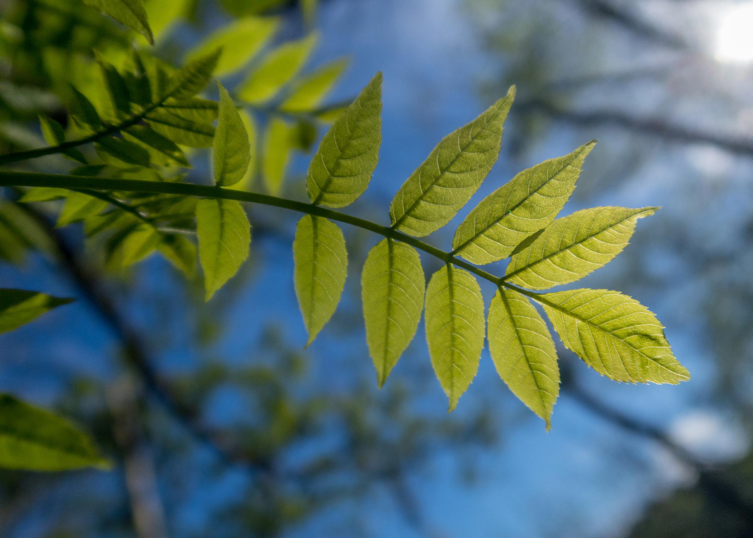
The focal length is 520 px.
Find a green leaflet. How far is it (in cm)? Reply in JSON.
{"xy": [574, 246], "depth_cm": 19.3}
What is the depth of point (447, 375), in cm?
19.5
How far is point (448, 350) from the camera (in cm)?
19.6
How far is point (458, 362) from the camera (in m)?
0.196
